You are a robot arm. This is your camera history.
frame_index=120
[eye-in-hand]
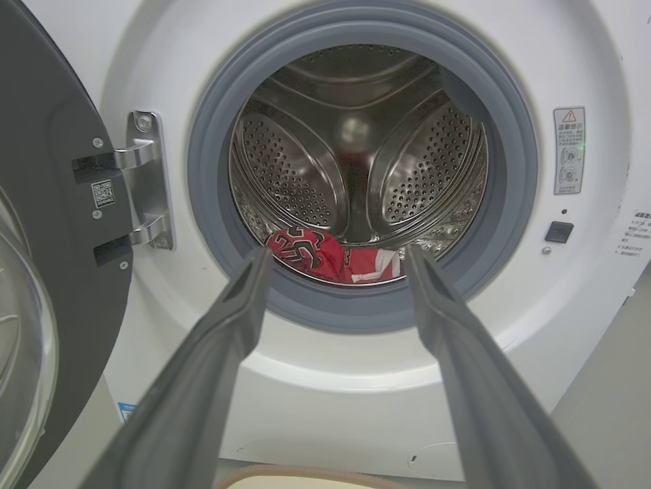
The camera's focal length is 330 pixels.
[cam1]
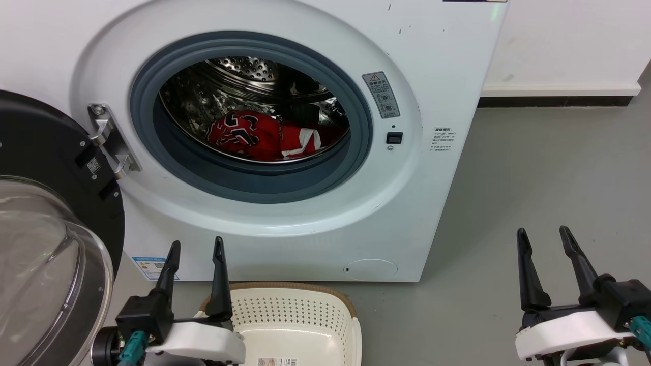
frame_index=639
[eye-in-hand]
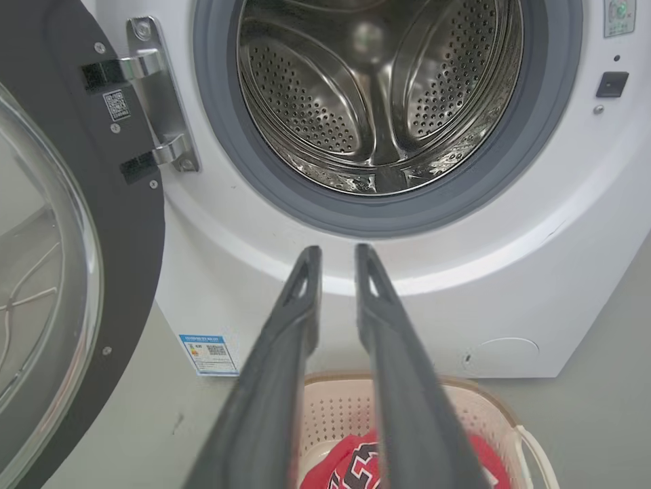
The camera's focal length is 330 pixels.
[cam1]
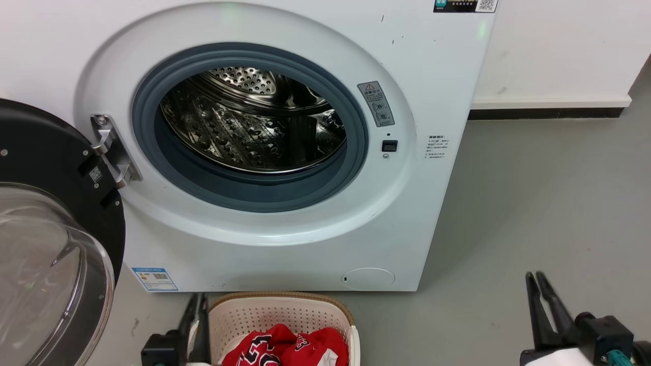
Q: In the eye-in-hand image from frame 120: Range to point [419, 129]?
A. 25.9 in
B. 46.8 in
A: A
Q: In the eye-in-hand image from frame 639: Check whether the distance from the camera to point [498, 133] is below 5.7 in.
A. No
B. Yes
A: A
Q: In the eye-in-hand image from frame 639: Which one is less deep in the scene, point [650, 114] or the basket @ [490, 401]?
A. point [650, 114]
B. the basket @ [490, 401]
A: A
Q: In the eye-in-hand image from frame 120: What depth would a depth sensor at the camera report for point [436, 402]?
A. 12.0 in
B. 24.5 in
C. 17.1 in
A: C
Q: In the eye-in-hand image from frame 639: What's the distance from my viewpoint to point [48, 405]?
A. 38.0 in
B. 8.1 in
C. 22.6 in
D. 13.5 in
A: B
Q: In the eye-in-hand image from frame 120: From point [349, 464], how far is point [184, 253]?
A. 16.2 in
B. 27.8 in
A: A
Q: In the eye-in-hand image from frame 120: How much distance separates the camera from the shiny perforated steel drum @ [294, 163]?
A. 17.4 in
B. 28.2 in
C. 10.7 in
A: B
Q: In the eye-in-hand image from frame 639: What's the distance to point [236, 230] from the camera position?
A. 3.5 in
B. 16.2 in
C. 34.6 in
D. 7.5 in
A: B
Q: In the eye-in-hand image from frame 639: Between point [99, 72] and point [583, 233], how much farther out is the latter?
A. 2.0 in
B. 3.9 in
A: B
